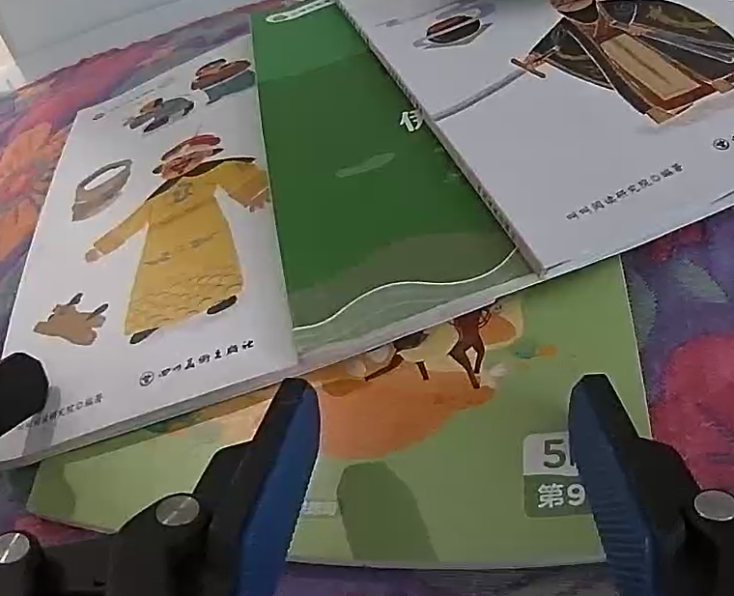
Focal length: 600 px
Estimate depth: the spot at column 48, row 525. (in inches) 6.2 in
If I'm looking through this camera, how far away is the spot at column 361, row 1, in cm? 26.8 cm
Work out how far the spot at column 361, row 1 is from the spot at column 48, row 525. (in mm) 260 mm
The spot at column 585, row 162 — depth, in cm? 16.5 cm
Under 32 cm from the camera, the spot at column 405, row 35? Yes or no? yes
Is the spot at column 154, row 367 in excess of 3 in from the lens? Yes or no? yes
